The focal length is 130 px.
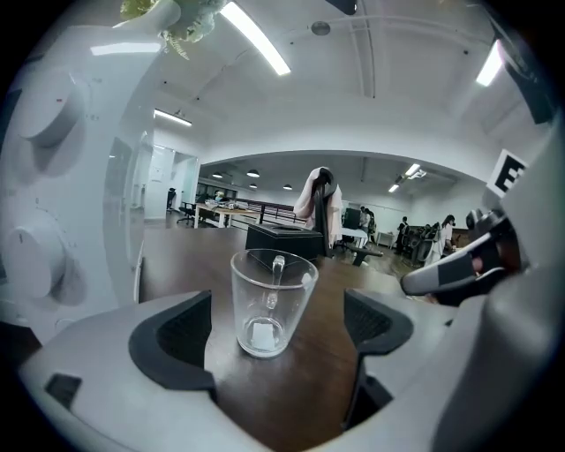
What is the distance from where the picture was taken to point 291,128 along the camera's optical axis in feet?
8.254

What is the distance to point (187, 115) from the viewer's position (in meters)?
2.949

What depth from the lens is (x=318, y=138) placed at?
227.4cm

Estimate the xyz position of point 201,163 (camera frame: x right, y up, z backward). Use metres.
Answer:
(-2.945, 2.301, -4.269)

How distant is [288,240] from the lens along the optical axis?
312mm

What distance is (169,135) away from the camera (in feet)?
9.761

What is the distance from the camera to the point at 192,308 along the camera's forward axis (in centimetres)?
5.3

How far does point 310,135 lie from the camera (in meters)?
2.343

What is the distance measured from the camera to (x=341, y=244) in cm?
389.3

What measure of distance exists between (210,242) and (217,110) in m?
4.639

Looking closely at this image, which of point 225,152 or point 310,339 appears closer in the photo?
point 310,339

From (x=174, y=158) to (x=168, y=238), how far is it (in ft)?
17.290

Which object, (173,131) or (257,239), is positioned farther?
(173,131)

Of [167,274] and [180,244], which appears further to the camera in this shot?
[180,244]

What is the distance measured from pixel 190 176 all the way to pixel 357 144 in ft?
17.053

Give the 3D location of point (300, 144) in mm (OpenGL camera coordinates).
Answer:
(398, 1666, -2467)

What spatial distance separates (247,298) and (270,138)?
3.442 m

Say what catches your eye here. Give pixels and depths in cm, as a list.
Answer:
- cup (269, 301): 8.7 cm
